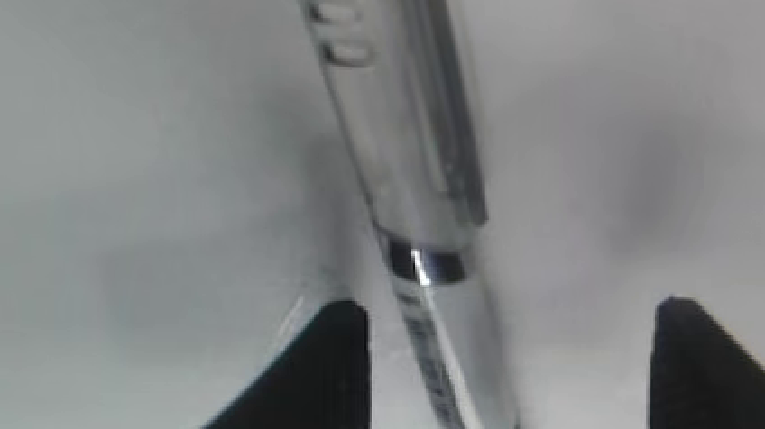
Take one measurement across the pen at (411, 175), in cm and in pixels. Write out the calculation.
True size ≈ 1.5 cm
Edges: (360, 192), (479, 153)
Apparent size = √((479 − 360)² + (192 − 153)²) = 125 px
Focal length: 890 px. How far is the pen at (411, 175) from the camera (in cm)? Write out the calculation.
Distance from the camera = focal length × true size ÷ apparent size = 890 × 1.5 ÷ 125 = 10.7 cm
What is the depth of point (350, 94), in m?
0.099
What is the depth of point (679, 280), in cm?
13.0
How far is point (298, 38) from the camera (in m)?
0.104
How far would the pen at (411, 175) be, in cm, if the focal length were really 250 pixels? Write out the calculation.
Distance from the camera = focal length × true size ÷ apparent size = 250 × 1.5 ÷ 125 = 3.0 cm
